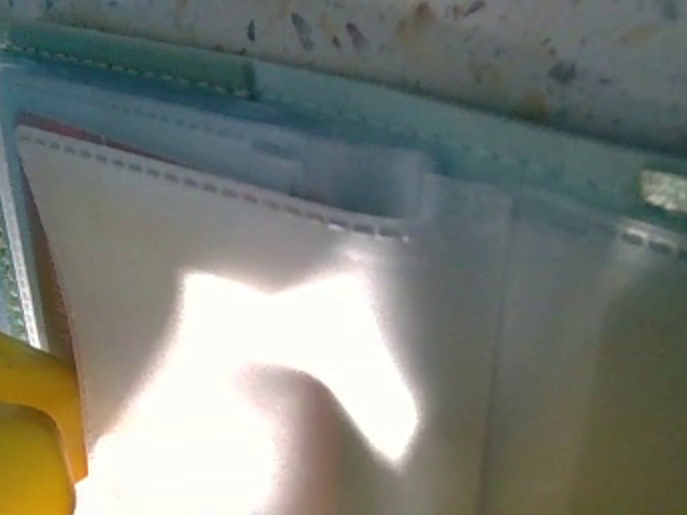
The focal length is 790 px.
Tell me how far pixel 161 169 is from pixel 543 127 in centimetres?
4.4

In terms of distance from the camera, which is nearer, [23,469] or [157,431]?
[23,469]

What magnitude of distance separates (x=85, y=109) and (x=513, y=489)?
68mm

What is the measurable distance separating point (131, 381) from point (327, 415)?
0.112 feet

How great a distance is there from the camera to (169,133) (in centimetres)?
8.9

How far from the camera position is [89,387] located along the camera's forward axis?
0.376ft

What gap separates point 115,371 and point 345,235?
0.049m

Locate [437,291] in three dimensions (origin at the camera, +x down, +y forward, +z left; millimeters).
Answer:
(3, 73, -9)

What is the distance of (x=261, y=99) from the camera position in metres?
0.087

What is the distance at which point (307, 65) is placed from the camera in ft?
0.270

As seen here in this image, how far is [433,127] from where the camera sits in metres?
0.072

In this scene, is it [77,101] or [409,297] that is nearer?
[409,297]

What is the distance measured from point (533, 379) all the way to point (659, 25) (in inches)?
1.21

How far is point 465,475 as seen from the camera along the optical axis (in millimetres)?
78

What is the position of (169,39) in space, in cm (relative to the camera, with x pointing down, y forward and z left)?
(-2.6, 9.6, 2.1)

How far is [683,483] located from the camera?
0.065 meters

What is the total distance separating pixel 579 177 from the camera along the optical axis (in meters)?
0.063

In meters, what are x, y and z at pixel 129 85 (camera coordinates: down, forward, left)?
(-0.021, 0.097, 0.026)

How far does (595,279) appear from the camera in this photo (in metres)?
0.064

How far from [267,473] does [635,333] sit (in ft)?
0.166
